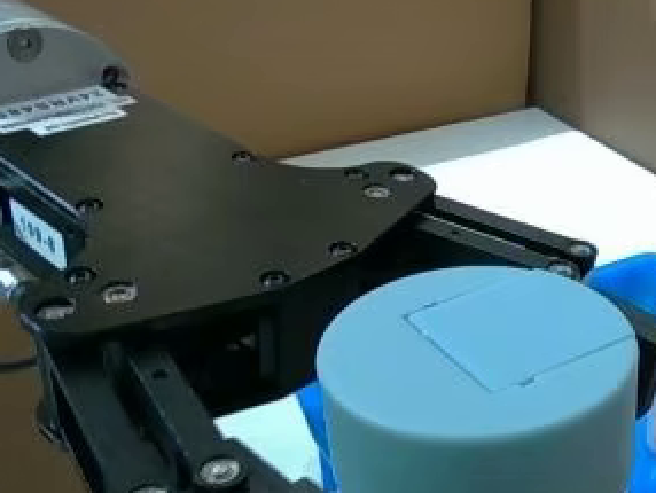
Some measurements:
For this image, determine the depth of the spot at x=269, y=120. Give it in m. Around 0.807 meters.
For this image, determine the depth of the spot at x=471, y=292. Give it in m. Around 0.138 meters.
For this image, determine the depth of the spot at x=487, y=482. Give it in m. Around 0.113 meters.
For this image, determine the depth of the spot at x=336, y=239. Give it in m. Around 0.172 meters.
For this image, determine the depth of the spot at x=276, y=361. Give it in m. Around 0.165 meters.
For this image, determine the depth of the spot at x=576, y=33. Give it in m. Around 0.824 meters.
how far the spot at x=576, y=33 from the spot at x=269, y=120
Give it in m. Around 0.295 meters.
